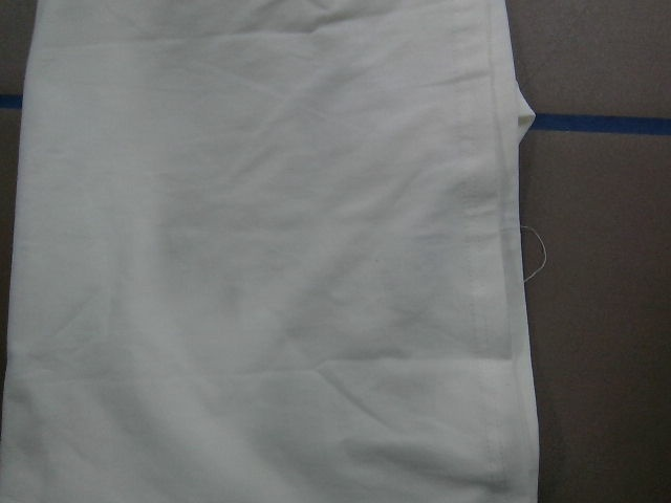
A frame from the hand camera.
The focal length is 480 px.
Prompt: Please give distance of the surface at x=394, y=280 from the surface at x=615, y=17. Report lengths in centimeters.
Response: Around 20.5 centimeters.

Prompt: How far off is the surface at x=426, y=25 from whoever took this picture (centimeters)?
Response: The depth is 29.8 centimeters.

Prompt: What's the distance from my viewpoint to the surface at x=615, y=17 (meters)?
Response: That's 0.286 meters.

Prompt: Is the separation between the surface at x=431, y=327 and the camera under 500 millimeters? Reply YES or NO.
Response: YES

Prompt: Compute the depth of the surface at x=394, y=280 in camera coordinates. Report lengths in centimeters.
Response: Roughly 27.6 centimeters from the viewpoint.

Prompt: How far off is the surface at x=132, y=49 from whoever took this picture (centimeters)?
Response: Roughly 31.9 centimeters from the viewpoint.

